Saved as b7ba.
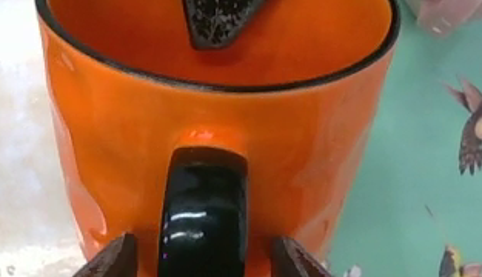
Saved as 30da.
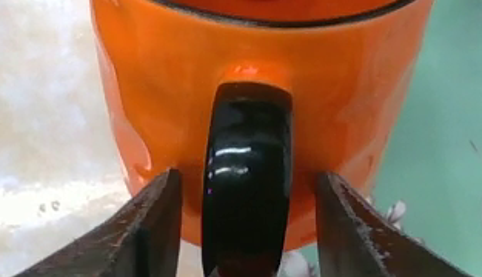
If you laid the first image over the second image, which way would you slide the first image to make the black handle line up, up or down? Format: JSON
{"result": "up"}
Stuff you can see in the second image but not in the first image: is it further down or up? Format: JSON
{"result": "down"}
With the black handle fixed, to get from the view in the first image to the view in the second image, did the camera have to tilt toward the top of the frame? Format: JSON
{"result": "no"}
